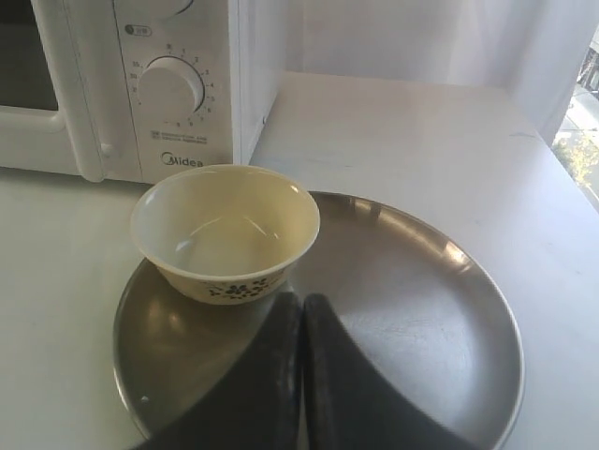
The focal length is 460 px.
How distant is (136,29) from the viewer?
33.5cm

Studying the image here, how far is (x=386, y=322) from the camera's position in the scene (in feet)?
1.076

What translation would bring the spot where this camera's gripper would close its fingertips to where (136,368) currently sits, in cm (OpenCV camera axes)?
(-9.9, 6.4, 15.8)

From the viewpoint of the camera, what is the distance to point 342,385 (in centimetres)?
7.6

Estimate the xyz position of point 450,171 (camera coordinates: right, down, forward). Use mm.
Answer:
(171, -39, 519)

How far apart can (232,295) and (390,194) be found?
0.754 ft

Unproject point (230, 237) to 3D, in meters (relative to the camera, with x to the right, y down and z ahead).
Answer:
(-0.055, 0.026, 0.372)

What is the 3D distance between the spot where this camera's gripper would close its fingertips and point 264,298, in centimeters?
21.9

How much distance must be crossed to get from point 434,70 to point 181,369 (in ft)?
2.204

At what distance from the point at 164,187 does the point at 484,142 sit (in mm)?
414

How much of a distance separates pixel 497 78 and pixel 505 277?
1.665 feet

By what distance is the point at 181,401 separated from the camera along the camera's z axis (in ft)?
0.880

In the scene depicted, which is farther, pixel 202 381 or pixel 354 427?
pixel 202 381

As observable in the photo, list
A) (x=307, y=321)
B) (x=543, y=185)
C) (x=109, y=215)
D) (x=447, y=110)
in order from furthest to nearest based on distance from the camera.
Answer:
1. (x=447, y=110)
2. (x=543, y=185)
3. (x=109, y=215)
4. (x=307, y=321)

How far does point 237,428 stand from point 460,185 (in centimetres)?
47.3

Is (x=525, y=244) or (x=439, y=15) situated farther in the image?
(x=439, y=15)

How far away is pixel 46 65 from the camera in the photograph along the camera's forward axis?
376mm

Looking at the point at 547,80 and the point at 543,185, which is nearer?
the point at 543,185

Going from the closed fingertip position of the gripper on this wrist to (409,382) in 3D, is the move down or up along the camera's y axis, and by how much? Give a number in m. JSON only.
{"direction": "down", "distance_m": 0.077}

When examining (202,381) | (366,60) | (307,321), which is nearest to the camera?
(307,321)

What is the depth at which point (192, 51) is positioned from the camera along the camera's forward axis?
34.1cm

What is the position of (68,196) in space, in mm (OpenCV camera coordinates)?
(-214, -9, 434)

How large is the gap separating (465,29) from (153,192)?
611 mm

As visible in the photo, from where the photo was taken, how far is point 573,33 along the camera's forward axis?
2.356 feet

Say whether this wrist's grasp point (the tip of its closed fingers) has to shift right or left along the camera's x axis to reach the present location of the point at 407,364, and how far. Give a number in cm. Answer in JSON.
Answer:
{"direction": "right", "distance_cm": 6.9}

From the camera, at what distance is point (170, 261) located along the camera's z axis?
1.119 feet

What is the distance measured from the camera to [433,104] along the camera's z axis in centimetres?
67.2
